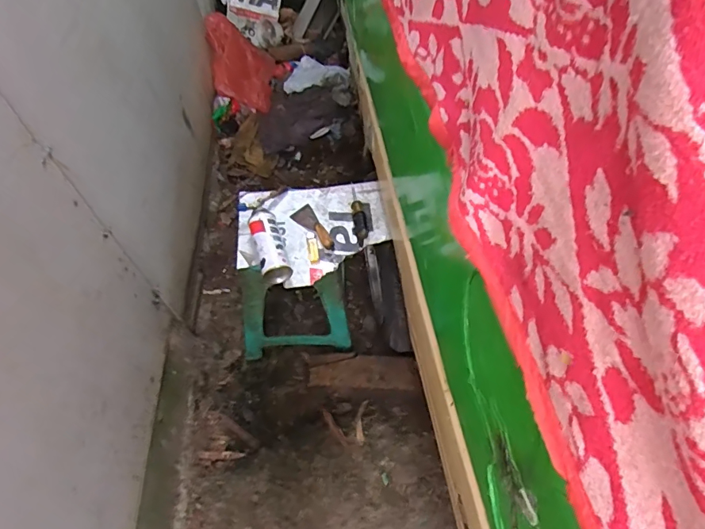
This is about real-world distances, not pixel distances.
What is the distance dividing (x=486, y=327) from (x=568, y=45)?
30.9 cm

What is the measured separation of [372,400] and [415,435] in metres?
0.166

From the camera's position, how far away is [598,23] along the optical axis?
0.971 ft

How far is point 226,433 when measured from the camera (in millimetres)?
1338

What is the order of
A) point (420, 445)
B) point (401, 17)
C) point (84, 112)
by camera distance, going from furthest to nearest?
point (420, 445) > point (84, 112) > point (401, 17)

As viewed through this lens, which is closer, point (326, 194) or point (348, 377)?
point (326, 194)

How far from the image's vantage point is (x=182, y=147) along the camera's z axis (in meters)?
1.380

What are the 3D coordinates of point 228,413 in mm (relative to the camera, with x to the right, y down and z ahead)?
(-372, 448, 1388)

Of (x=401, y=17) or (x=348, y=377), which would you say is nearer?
(x=401, y=17)

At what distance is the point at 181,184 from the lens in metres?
1.342

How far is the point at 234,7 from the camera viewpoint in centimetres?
190.0

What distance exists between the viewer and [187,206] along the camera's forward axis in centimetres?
136.7

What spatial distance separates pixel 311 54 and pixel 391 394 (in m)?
1.327

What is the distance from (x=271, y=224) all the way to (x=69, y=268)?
407 millimetres

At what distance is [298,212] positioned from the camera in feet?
3.714

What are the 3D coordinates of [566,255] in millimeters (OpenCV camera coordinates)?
(158, -6, 344)

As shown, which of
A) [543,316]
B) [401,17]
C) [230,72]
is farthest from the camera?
[230,72]

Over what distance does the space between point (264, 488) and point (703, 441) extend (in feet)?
3.913

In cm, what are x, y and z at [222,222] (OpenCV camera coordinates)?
(-45.3, -14.6, 160.3)

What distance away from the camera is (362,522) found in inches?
47.21

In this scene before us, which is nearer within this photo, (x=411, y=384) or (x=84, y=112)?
(x=84, y=112)

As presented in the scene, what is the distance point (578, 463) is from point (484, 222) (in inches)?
8.62

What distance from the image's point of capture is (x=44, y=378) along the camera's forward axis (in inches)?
29.08
